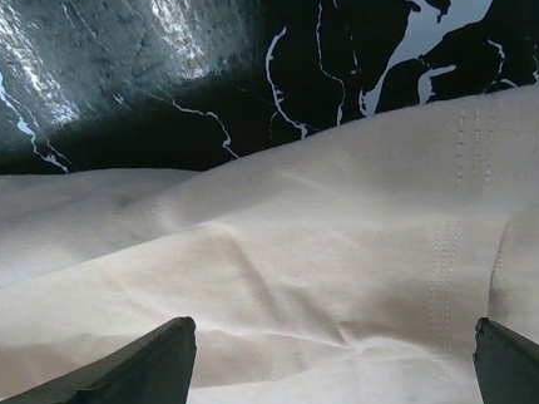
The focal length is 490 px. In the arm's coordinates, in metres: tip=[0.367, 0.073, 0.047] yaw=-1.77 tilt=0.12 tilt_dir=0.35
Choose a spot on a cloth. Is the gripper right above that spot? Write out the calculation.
Cloth: pixel (336, 261)
Where the gripper would land: (337, 256)
Error right in the image ≈ 0.000 m
Error up in the image ≈ -0.003 m
Image right, in the arm's axes = (cos(yaw), sin(yaw)) = (cos(-1.77), sin(-1.77)) = (-0.198, -0.980)
Image up, in the arm's axes = (-sin(yaw), cos(yaw)) = (0.980, -0.198)
Move = error right * image right + error up * image up = 0.000 * (-0.198, -0.980) + (-0.003) * (0.980, -0.198) = (-0.003, 0.001) m
Goal = tip + move = (0.367, 0.073) + (-0.003, 0.001) = (0.364, 0.074) m
Length of the move = sqrt((-0.003)^2 + 0.001^2) = 0.003 m
Lined up (within 0.02 m)? 0.003 < 0.02, so yes
